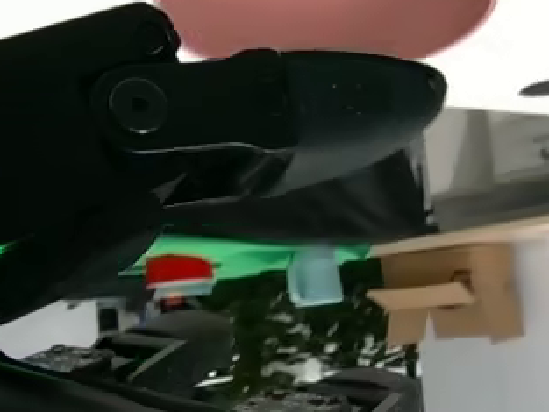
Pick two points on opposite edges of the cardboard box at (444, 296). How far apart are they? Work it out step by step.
Actual span ≈ 45.7 cm
Endpoints: (376, 301), (516, 291)
Span in pixels = √((516 − 376)² + (301 − 291)²) = 140 px
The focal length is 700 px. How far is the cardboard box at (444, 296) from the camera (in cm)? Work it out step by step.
Distance from the camera = focal length × actual span / span in pixels = 700 × 45.7 / 140 = 228.5 cm
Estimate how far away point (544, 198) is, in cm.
188.9
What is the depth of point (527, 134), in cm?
190.7
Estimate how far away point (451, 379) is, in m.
2.530
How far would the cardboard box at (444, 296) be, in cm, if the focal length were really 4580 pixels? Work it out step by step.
Distance from the camera = focal length × actual span / span in pixels = 4580 × 45.7 / 140 = 1495.0 cm
